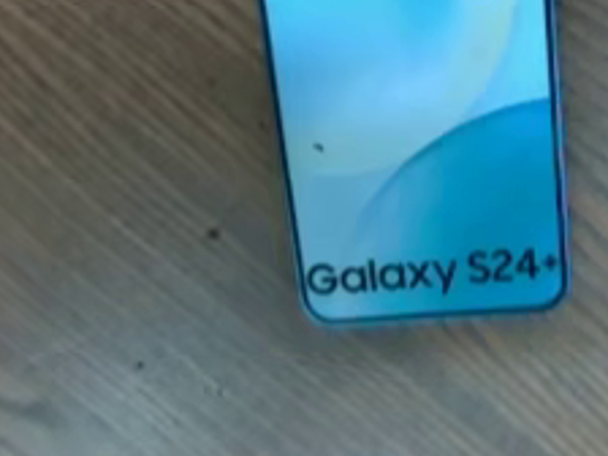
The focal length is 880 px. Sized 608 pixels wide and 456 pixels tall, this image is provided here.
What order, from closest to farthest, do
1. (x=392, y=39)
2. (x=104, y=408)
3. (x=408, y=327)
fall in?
(x=392, y=39) < (x=408, y=327) < (x=104, y=408)

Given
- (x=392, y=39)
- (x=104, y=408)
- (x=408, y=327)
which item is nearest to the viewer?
(x=392, y=39)

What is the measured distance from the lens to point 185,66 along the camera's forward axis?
25.5cm

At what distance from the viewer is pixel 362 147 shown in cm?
23.9

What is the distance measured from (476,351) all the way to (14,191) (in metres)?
0.145

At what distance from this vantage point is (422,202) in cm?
23.8

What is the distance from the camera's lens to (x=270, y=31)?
0.239 metres

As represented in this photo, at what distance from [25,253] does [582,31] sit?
0.572ft

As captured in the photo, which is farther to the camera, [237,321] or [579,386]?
[237,321]

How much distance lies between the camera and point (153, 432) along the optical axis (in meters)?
0.284

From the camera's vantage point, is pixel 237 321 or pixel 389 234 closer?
pixel 389 234

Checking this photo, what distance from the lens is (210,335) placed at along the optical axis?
273 mm

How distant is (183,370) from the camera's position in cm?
27.7

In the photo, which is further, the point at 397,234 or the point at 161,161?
the point at 161,161

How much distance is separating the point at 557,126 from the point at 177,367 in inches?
5.34

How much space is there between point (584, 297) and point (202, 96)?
122 mm

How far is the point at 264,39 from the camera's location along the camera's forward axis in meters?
0.241

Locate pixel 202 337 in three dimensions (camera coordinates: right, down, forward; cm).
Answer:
(-3.0, 3.4, 27.4)

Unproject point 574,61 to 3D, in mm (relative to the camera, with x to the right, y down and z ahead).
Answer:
(72, -44, 232)

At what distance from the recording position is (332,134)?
0.789 ft

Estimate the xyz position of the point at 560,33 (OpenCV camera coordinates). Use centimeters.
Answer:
(6.8, -5.1, 23.2)

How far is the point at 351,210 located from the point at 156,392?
90 millimetres

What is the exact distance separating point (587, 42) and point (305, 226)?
90mm
